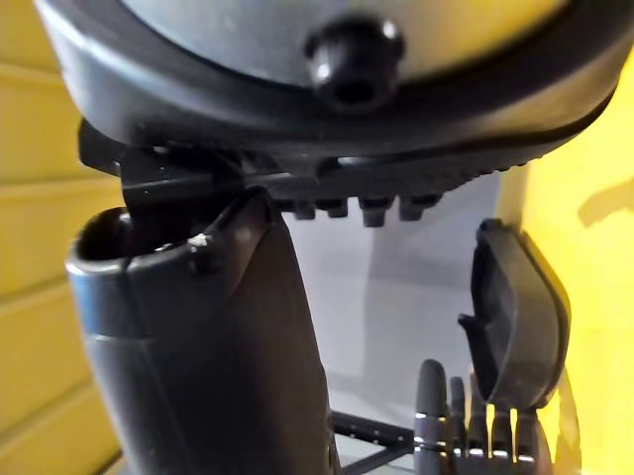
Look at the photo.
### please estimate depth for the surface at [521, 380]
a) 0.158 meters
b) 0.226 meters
b

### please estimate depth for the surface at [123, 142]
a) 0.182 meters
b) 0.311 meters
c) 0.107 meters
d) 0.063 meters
d

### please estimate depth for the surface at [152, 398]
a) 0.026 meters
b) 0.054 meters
b

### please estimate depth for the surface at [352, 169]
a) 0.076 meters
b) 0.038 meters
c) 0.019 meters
a

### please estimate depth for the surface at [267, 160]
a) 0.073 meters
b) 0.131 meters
a

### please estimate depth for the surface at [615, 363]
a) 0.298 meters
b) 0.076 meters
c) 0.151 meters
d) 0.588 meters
c

